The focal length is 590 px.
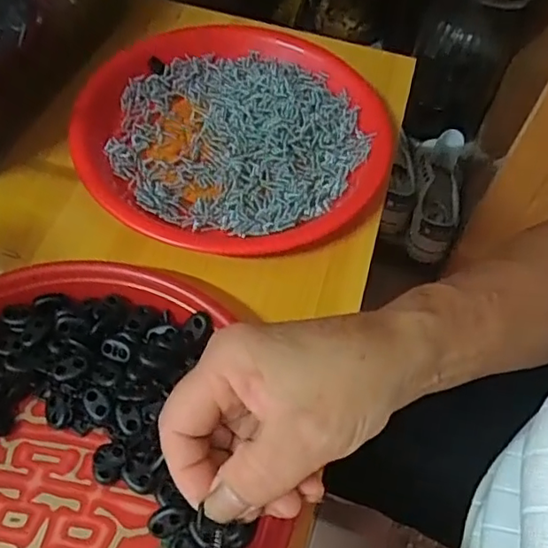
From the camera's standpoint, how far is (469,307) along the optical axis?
275mm

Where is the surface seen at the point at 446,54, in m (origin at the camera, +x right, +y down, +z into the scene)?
(0.290, -0.368, 1.008)

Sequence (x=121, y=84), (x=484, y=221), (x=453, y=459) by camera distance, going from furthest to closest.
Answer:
(x=484, y=221)
(x=121, y=84)
(x=453, y=459)

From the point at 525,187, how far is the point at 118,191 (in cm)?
60.1

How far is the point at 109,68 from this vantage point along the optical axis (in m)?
0.453

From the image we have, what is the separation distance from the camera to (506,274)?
309 mm

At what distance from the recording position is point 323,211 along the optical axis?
1.354 feet

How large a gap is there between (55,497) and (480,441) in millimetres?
274

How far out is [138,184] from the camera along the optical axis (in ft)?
1.372

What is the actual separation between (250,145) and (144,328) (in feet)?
0.553

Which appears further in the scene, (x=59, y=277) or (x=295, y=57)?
(x=295, y=57)

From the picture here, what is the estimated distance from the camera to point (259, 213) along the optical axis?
41.0 centimetres

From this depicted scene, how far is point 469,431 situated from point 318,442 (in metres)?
0.222

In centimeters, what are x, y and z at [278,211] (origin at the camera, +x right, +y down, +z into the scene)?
(0.3, -4.4, 41.0)

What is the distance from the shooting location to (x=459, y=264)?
0.924 metres

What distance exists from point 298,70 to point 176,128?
11.6 centimetres

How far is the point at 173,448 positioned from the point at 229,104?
0.311 metres

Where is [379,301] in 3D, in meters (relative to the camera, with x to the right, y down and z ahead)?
(0.197, 0.052, 1.104)

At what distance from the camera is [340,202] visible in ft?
1.381

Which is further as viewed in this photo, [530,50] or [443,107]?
[443,107]

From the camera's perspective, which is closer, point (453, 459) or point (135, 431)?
point (135, 431)

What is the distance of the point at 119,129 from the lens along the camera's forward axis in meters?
0.444

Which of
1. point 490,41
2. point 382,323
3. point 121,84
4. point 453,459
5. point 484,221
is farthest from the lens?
point 490,41
